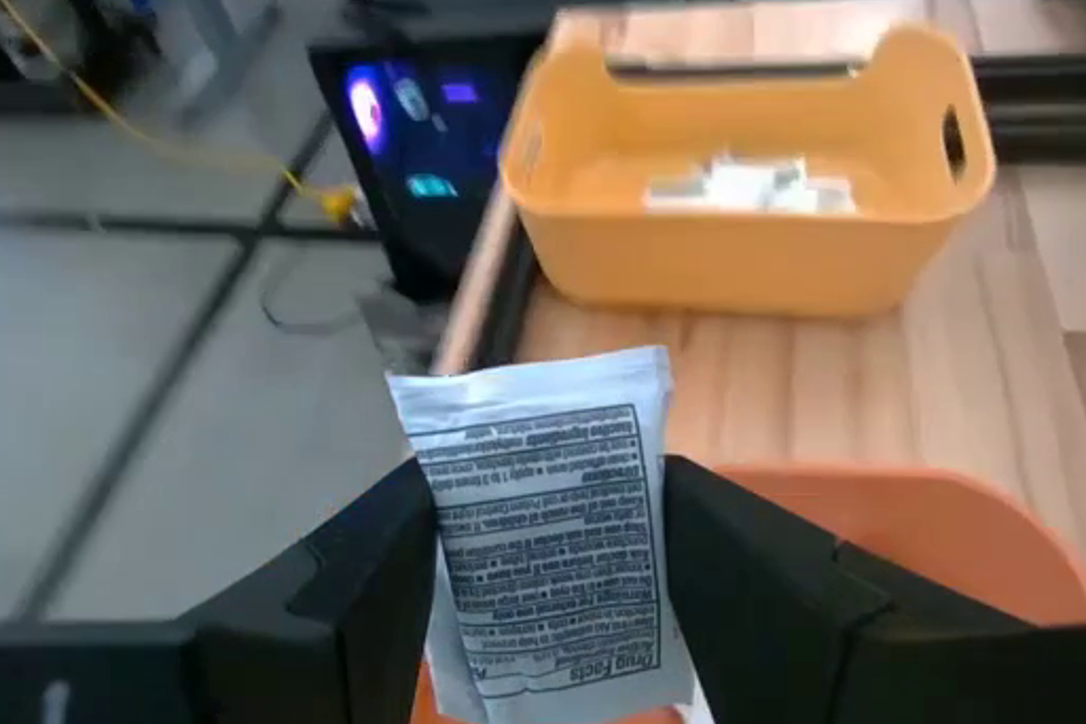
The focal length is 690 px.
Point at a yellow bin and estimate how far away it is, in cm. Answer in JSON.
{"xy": [606, 134], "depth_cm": 40.9}
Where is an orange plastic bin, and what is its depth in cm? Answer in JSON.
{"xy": [928, 517], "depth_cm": 21.2}
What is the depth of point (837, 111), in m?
0.367
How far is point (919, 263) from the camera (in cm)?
28.9
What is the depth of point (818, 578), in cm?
6.6
